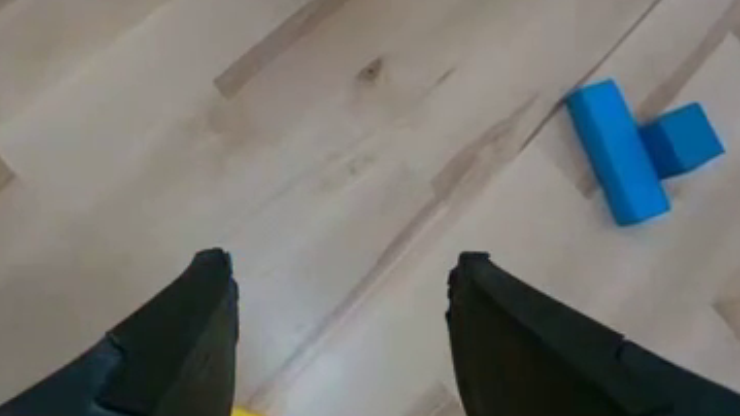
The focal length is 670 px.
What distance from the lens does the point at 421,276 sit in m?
0.332

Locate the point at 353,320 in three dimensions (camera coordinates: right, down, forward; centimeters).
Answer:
(-0.9, 5.2, 31.7)

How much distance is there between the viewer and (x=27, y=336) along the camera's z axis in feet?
0.874

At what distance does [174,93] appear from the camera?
30.3 cm

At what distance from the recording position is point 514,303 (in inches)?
3.47

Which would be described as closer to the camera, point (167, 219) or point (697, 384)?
point (697, 384)

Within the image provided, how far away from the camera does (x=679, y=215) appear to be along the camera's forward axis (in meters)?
0.390

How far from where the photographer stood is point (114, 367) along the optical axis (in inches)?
2.61

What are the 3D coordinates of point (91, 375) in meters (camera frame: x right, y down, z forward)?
(-0.028, 0.017, 0.064)

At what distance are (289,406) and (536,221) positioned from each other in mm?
157

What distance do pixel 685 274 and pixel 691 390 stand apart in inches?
13.54

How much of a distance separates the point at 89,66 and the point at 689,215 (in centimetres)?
32.6

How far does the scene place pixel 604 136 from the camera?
0.363 m

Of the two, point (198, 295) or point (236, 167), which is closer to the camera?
point (198, 295)

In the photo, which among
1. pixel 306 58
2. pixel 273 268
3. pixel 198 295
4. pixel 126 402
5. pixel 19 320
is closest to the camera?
pixel 126 402

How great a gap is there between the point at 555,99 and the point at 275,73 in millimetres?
156

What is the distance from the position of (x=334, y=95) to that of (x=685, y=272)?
21.3 centimetres

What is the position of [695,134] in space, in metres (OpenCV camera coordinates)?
(0.165, -0.038, 0.364)

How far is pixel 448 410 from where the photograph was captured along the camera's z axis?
325 mm

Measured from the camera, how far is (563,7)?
1.273 feet

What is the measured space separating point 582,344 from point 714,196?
0.364 m

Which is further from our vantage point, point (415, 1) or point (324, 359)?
point (415, 1)

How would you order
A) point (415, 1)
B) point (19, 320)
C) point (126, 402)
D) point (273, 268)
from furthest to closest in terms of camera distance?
point (415, 1) → point (273, 268) → point (19, 320) → point (126, 402)
